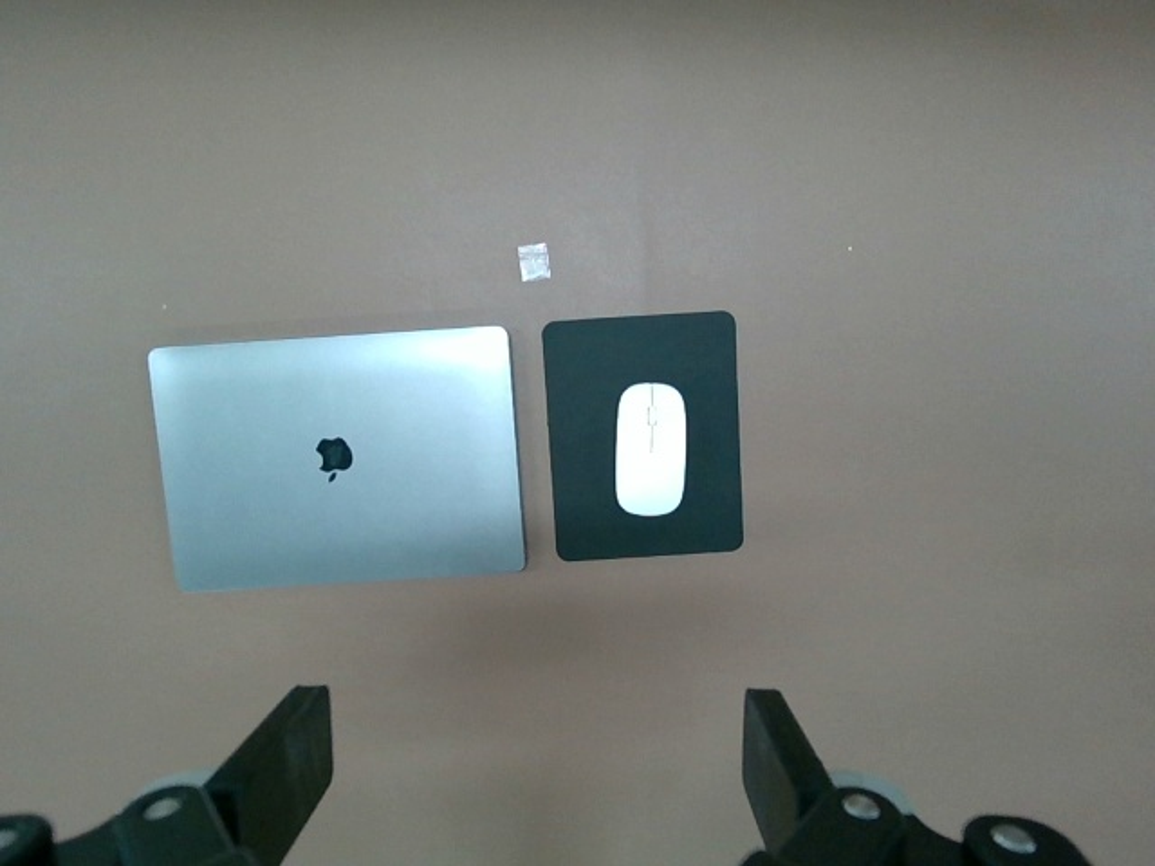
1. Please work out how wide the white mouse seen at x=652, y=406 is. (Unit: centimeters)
6 centimeters
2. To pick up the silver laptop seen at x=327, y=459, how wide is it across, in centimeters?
21 centimeters
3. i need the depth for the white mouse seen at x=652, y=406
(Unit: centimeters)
60 centimeters
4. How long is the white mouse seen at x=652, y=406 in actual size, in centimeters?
11 centimeters
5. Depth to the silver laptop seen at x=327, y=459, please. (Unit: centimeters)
59 centimeters
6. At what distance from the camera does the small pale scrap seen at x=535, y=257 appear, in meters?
0.58 meters
